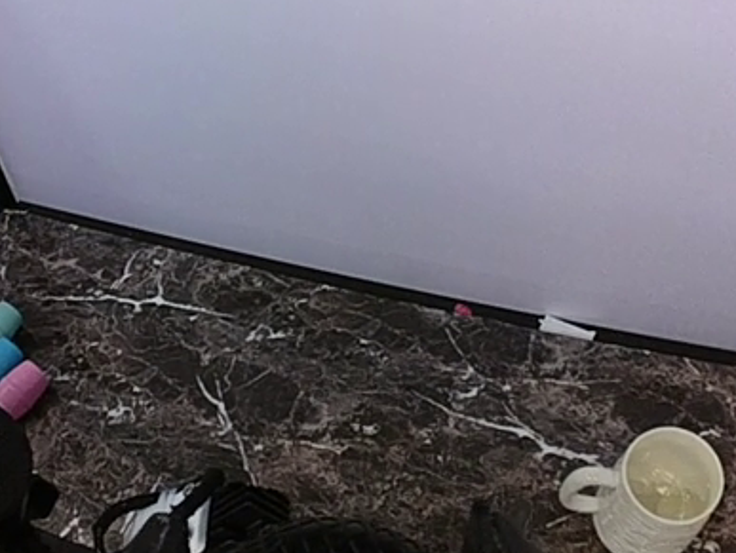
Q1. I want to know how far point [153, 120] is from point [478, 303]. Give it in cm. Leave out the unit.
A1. 43.4

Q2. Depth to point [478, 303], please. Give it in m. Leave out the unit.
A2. 0.749

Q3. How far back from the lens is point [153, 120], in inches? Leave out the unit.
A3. 28.2

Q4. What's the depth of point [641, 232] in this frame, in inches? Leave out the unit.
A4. 24.0

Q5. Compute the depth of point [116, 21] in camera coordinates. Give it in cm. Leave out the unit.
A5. 62.9

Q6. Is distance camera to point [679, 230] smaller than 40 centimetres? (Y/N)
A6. N

